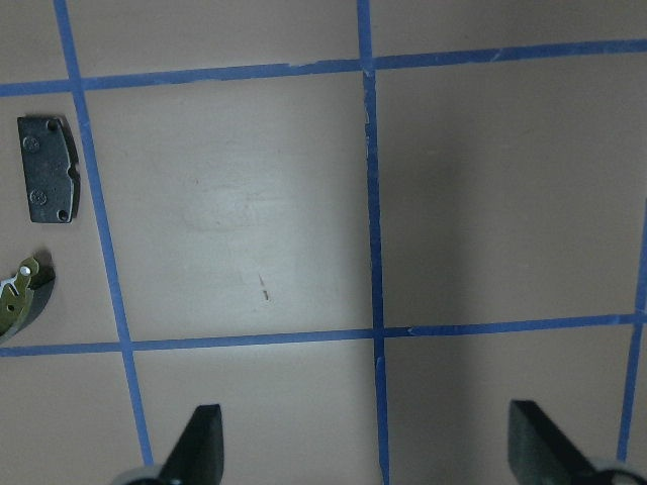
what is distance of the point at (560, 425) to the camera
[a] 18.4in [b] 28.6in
a
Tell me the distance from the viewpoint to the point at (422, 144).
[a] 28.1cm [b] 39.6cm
b
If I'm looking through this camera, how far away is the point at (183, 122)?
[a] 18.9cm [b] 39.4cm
b
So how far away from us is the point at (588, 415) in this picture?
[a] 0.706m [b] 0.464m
b
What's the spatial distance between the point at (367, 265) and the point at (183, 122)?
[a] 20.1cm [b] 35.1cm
a
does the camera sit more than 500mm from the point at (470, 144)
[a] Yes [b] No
b
